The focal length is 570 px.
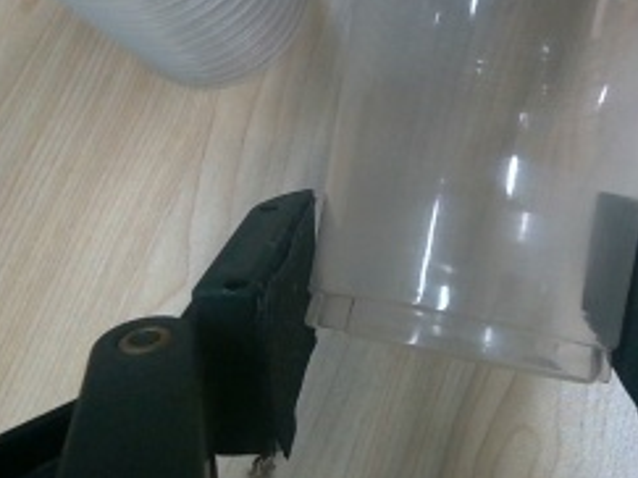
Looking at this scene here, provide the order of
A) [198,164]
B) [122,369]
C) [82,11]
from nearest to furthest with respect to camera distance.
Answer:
1. [122,369]
2. [82,11]
3. [198,164]

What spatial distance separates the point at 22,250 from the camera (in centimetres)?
22.0

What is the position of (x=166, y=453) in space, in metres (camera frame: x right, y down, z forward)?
(-0.014, 0.020, 0.057)

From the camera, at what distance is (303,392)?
18.2 centimetres

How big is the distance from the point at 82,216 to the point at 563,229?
0.182 m

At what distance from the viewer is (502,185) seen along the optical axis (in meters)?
0.073

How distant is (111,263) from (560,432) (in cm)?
15.6

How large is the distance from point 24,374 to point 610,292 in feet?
0.653

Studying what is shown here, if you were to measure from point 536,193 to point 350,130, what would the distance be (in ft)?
0.092

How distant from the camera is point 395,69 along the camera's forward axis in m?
0.078

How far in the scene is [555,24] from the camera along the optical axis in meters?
0.070

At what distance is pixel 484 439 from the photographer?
16.4cm

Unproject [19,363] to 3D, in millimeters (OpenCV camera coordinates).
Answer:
(-101, 42, 213)

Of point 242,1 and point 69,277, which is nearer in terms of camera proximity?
point 242,1

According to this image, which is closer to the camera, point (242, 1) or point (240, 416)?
point (240, 416)

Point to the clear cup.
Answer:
(489,164)

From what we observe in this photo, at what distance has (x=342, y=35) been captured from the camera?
0.195 m

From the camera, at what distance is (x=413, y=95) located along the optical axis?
76 millimetres
